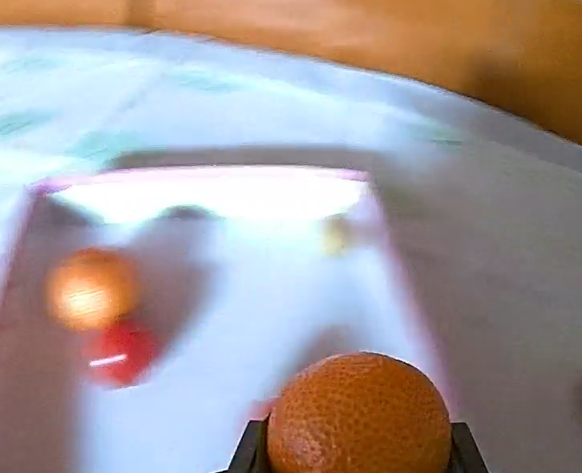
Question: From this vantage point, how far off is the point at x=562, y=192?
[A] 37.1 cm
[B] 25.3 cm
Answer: A

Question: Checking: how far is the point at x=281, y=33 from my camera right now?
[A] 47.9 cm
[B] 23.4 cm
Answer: A

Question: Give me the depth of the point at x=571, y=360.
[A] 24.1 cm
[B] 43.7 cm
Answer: A

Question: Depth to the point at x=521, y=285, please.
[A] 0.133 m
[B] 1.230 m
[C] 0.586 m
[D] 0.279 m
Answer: D

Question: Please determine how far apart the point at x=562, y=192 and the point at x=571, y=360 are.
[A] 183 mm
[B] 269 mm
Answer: A

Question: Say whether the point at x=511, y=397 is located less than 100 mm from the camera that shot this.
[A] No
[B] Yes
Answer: A

